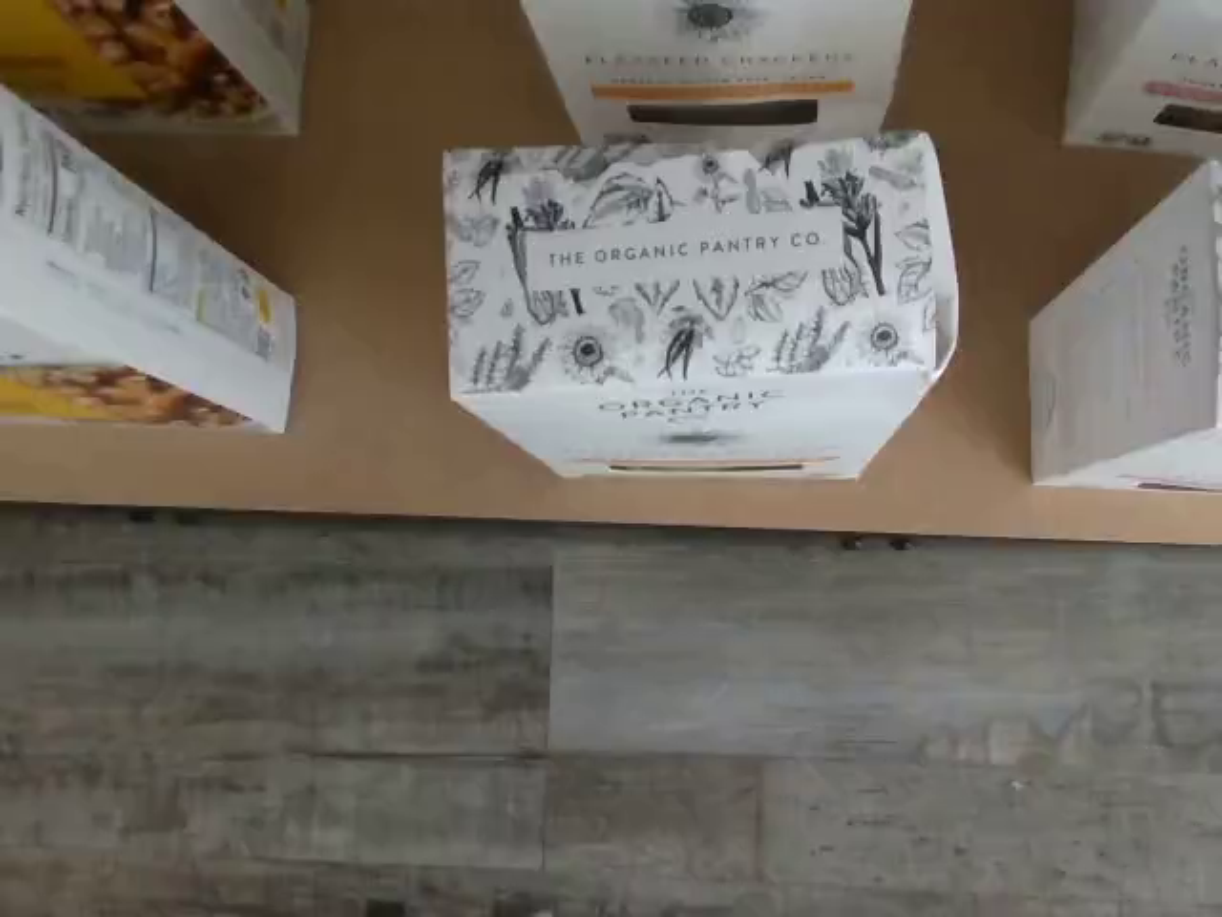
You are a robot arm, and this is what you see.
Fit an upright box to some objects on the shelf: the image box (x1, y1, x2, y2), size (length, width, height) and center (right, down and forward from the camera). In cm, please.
- white cracker box: [445, 134, 959, 478], [12.2, 6.5, 19.1], [3.0, -3.2, 36.6] cm

